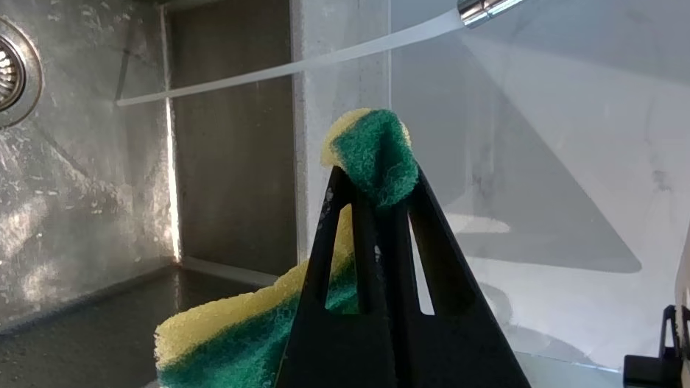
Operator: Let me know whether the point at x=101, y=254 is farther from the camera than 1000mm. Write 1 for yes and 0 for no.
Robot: 0
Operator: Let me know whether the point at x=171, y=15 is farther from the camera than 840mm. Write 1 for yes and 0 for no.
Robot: 0
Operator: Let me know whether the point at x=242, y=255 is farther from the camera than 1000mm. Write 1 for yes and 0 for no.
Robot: 0
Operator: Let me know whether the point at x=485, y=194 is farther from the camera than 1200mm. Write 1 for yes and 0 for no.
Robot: 0
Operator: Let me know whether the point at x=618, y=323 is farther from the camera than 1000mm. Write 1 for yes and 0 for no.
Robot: 0
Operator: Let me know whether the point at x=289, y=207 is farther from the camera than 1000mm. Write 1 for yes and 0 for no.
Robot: 0
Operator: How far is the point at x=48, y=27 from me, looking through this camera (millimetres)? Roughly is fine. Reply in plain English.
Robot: Seen from the camera, the point at x=48, y=27 lies at a depth of 528mm.
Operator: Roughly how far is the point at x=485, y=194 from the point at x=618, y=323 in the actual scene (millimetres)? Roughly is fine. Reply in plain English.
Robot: The distance from the point at x=485, y=194 to the point at x=618, y=323 is 236mm.
